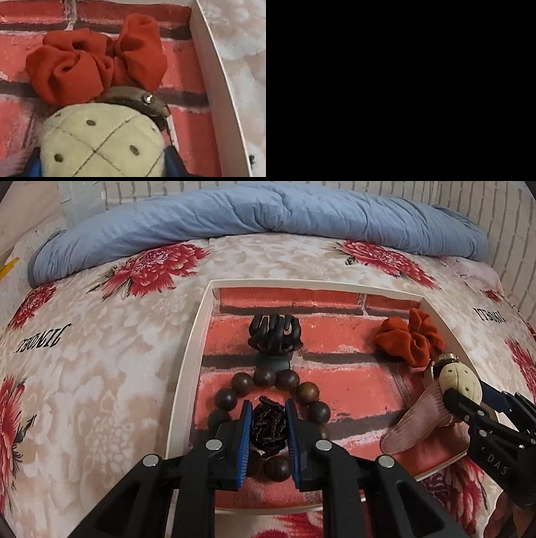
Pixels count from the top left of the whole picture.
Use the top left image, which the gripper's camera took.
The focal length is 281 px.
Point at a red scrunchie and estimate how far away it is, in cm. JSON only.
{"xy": [97, 63], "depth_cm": 17.6}
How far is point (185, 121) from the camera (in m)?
0.184
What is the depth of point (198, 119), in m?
0.184
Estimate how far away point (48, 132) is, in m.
0.113
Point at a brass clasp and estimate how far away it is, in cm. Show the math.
Location: (142, 101)
Endpoints: (108, 90), (167, 117)
Apparent size = √((167 - 108)² + (117 - 90)²) = 65 px
Physical size ≈ 3.6 cm
Distance = focal length · physical size / apparent size = 281 · 3.6 / 65 = 15.6 cm
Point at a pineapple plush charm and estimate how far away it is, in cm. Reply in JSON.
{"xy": [102, 140], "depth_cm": 10.3}
